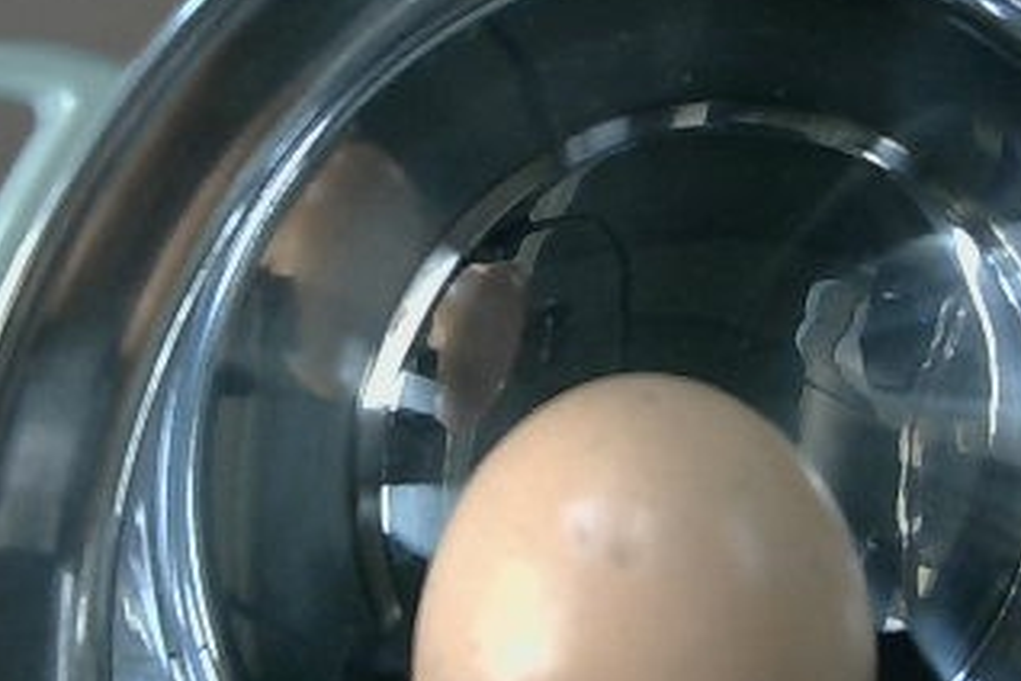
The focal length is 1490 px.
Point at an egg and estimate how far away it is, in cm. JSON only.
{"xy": [646, 647], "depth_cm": 12.1}
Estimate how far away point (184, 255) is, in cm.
17.4
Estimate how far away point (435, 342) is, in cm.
26.7
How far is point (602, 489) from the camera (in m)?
0.127
